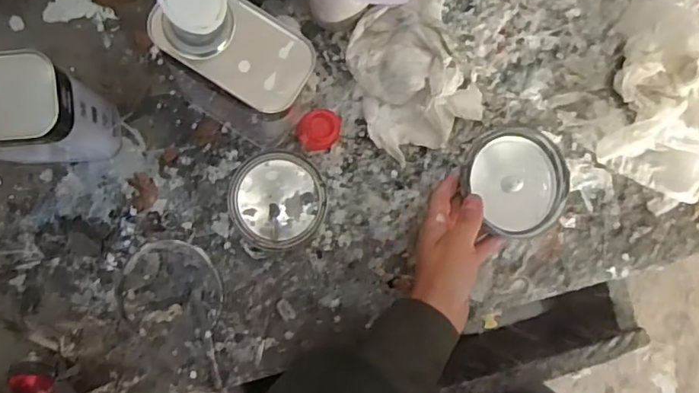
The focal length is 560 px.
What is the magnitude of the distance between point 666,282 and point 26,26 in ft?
5.256

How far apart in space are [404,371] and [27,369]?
316 mm

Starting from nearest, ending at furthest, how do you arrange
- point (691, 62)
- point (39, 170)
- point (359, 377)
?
point (359, 377) < point (39, 170) < point (691, 62)

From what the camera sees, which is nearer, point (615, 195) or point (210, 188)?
point (210, 188)

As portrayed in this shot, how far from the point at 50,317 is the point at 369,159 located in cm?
36.2

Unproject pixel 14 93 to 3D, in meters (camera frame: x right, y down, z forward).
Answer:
(-0.227, -0.070, 0.351)

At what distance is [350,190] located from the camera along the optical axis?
0.574 metres

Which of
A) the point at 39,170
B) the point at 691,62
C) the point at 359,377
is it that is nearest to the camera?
the point at 359,377

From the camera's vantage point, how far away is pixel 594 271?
0.625m

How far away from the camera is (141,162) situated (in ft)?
1.780

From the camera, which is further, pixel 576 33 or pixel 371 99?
pixel 576 33

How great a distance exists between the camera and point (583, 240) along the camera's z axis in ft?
2.022

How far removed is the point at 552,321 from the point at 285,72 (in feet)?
1.943

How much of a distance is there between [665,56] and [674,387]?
1.305 m

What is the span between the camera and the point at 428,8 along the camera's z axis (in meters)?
0.557

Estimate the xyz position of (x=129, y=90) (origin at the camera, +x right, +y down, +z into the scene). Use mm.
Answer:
(-225, -108, 541)

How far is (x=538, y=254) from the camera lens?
605 millimetres

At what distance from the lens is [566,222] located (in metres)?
0.605

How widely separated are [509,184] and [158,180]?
345 mm

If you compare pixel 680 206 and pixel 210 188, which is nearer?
pixel 210 188

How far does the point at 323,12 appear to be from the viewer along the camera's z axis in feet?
1.808

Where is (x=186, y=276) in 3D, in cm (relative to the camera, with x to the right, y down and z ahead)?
(-16.2, 8.0, 53.4)

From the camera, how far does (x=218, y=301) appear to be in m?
0.546
